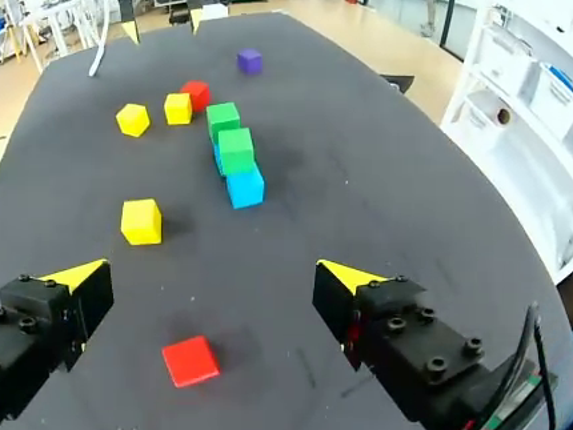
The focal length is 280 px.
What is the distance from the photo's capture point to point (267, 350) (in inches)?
7.95

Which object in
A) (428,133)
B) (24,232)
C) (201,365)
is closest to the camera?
(201,365)

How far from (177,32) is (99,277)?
66.4 cm

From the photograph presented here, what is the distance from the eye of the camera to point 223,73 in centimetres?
41.9

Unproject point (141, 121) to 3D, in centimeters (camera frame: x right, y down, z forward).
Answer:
(-18.4, -11.8, 31.3)

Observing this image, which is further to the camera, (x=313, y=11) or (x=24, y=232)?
(x=313, y=11)

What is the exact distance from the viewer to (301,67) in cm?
45.2

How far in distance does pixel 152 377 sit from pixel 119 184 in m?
0.21

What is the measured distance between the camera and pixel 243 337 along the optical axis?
8.10 inches

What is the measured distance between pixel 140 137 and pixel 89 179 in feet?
0.29

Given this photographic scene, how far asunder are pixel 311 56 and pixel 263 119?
0.755ft

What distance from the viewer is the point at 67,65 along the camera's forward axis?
0.43m

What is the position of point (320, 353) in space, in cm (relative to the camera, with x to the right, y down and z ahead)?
(3.2, 11.0, 20.5)

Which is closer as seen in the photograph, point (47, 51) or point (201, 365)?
point (201, 365)

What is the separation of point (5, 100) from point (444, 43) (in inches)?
205.15

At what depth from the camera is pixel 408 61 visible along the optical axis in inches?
92.54

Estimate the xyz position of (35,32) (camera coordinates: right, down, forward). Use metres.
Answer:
(-3.247, -2.349, 1.992)

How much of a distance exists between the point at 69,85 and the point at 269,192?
18.23 inches

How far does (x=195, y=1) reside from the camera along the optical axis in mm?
316

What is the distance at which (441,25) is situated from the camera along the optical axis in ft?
9.04

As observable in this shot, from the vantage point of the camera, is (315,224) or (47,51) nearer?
(315,224)

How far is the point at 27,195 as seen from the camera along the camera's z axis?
241 millimetres

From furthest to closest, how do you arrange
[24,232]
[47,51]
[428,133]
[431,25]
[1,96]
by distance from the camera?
[431,25]
[47,51]
[1,96]
[428,133]
[24,232]
